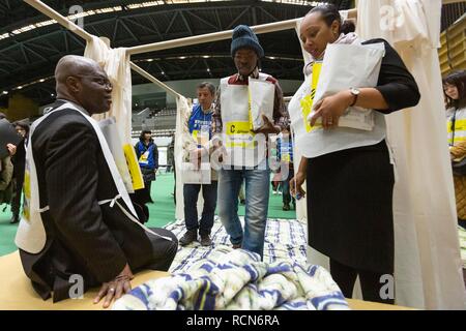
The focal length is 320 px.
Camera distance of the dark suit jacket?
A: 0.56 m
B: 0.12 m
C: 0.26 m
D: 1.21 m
D: 1.21 m
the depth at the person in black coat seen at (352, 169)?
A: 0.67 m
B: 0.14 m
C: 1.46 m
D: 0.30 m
C: 1.46 m
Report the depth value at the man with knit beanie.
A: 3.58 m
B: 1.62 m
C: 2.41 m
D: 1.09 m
C: 2.41 m
